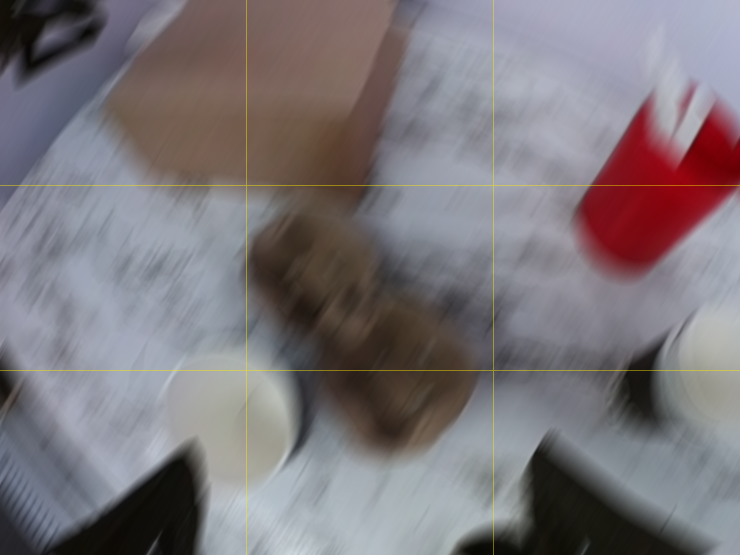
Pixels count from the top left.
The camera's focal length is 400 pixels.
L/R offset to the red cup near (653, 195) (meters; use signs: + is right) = 0.221
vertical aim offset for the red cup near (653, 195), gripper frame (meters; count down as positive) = -0.035
